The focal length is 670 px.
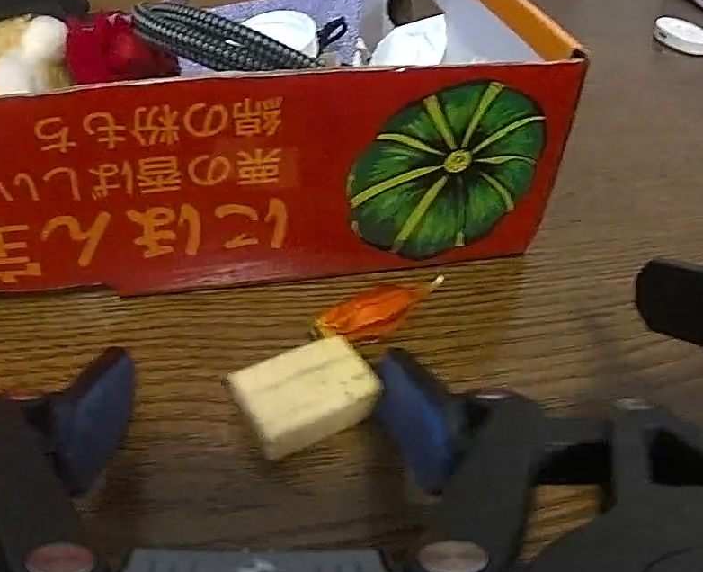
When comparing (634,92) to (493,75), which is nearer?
(493,75)

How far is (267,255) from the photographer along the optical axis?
0.628 ft

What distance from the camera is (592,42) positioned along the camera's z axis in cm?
37.8

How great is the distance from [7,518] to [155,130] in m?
0.107

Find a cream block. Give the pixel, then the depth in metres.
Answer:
(304,397), 0.160 metres

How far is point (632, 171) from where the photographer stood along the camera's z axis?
0.889ft

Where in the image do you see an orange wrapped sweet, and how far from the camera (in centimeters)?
(377,308), 18.7 centimeters

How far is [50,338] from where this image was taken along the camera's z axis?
7.02 inches

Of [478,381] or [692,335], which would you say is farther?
[478,381]

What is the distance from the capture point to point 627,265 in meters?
0.226

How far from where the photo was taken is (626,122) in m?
0.304

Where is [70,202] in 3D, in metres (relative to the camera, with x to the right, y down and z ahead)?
(-0.072, -0.020, 0.160)

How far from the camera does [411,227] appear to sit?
0.198 m

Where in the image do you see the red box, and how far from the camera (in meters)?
(102, 192), 0.160 meters

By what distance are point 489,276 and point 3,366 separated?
15.1 centimetres

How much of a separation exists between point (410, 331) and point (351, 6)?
165mm

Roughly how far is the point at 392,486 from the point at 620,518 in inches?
3.70

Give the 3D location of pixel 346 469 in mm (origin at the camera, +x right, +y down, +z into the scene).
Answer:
(0, 45, 161)

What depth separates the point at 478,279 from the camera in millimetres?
214

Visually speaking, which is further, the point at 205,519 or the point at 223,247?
the point at 223,247
